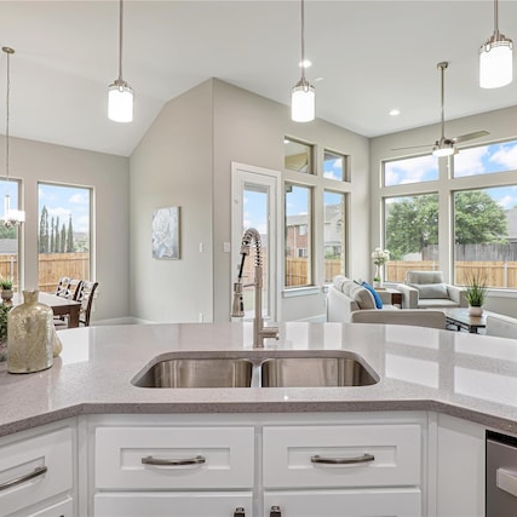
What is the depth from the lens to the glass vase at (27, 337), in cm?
119.8
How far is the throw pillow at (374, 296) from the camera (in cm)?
429.1
